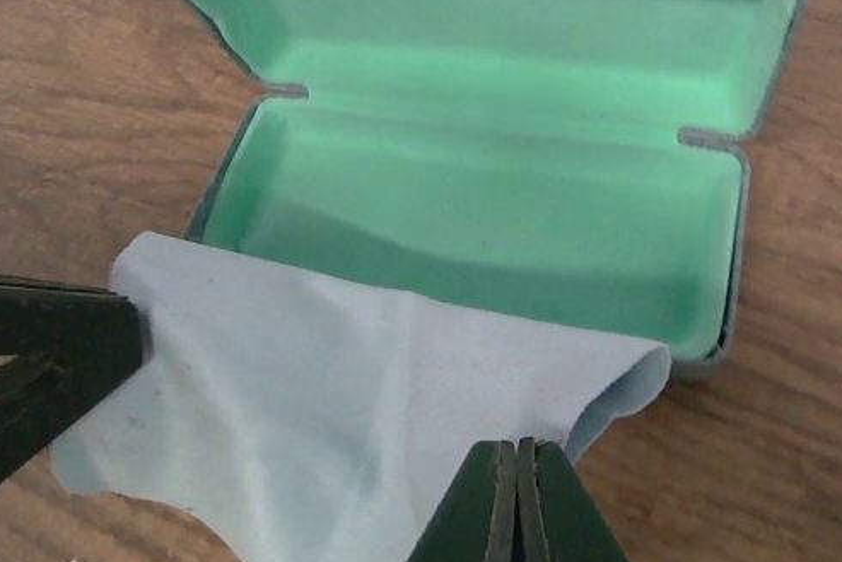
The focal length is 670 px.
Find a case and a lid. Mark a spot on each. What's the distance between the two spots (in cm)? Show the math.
Case: at (509, 108), depth ≈ 20.3 cm
Lid: at (497, 17), depth ≈ 17.7 cm
Offset across the image ≈ 1.9 cm
Depth offset = 20.3 - 17.7 = 2.6 cm
Distance = √(offset across the image² + depth offset²) = √(1.9² + 2.6²) = 3.2 cm
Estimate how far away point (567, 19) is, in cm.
17.0
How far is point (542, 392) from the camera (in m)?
0.11
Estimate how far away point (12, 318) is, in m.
0.11
